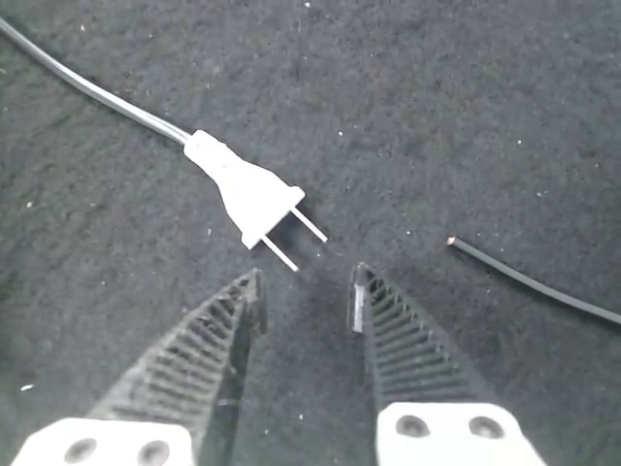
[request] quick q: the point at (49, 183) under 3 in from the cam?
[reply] Nope
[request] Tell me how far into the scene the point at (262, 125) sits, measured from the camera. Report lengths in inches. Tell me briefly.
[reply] The depth is 5.8 in.
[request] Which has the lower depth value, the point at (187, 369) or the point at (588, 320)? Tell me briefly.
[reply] The point at (187, 369) is the nearer one.
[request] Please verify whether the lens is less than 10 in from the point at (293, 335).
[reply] Yep
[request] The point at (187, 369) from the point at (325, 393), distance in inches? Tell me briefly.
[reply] approx 2.4 in
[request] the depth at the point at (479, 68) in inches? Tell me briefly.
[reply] The camera is 5.8 in from the point at (479, 68).
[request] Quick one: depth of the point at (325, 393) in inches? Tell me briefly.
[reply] Depth: 5.5 in.
